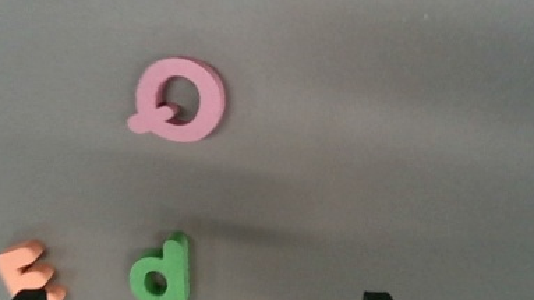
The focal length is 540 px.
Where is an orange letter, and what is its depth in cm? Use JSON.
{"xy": [28, 271], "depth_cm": 23.6}
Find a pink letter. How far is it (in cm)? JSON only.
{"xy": [180, 98], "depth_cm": 20.8}
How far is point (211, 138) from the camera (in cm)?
21.1
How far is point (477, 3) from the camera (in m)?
0.182
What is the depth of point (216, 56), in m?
0.202
